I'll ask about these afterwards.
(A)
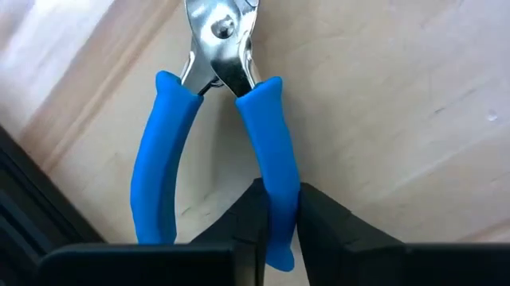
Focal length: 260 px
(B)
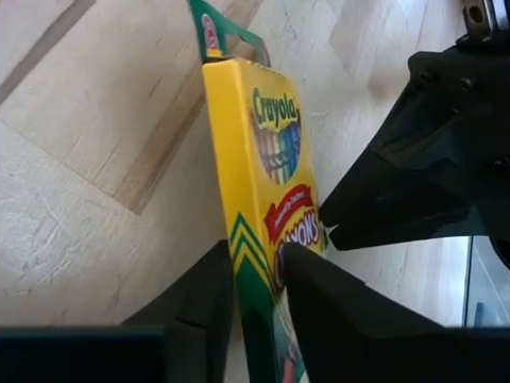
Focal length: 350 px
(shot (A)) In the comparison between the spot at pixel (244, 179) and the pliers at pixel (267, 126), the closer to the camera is the pliers at pixel (267, 126).
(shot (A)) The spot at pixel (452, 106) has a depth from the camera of 8 cm.
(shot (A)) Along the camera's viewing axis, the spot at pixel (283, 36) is 9 cm out.
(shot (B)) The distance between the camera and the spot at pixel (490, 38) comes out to 11 cm.
